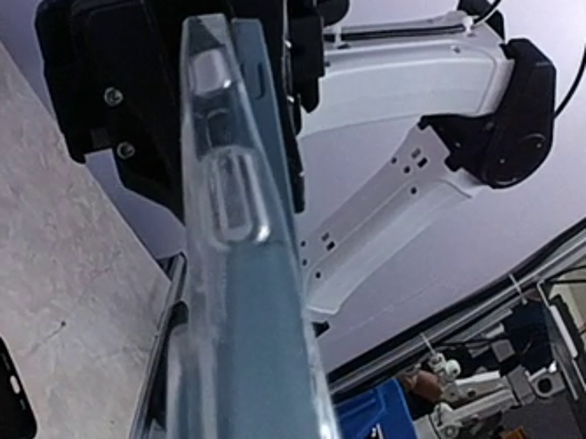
how far between the spot at pixel <378, 373> and the spot at pixel <415, 263>
(1) 37.0 cm
(2) 7.7 cm
(3) 16.9 cm
Answer: (3)
From the camera, how far is the spot at pixel <378, 373>?
(1) 85.7 cm
(2) 185.7 cm
Answer: (1)
Between the spot at pixel <525, 235> and the spot at pixel <60, 284>, which is at greater depth?
(1) the spot at pixel <525, 235>
(2) the spot at pixel <60, 284>
Answer: (1)
The spot at pixel <474, 109> — depth?
(1) 76.8 cm
(2) 44.8 cm
(3) 26.1 cm
(4) 15.2 cm
Answer: (2)
Range to the spot at pixel <532, 193>?
(1) 79.3 cm
(2) 144.8 cm
(3) 43.4 cm
Answer: (1)
So how far away from us is the spot at pixel <415, 263> in this picture?
(1) 57.5 cm
(2) 28.5 cm
(3) 81.8 cm
(4) 40.5 cm
Answer: (3)
Where along the depth axis is the spot at pixel <406, 310>, counting from the camera?
(1) 84.4 cm
(2) 163.2 cm
(3) 610.6 cm
(4) 315.7 cm
Answer: (1)
Based on this photo, what's the distance between the spot at pixel <532, 193> and the spot at pixel <474, 109>?
(1) 21.0 cm
(2) 39.5 cm
Answer: (2)
